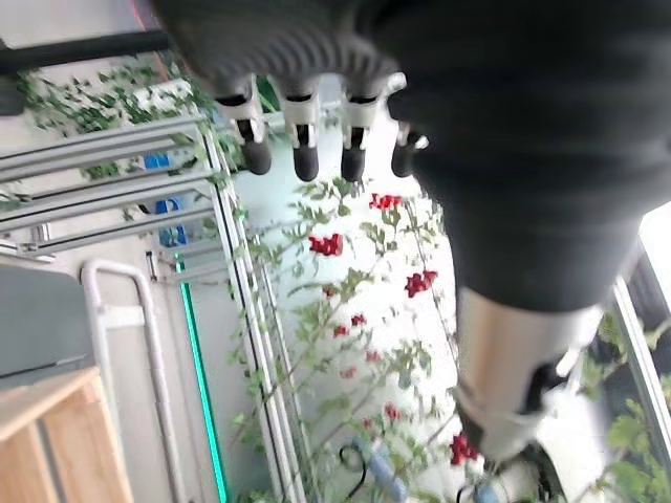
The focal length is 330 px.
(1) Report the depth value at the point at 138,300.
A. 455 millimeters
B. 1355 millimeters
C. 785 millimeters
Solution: B
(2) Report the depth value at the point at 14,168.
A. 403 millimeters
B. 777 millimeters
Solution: B
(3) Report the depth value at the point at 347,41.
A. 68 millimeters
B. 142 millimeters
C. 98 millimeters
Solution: A
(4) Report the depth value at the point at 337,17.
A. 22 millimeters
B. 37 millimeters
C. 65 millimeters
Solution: C
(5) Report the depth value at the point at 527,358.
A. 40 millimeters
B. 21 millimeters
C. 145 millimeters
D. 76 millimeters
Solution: D
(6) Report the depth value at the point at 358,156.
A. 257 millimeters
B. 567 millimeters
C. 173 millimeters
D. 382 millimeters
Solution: C
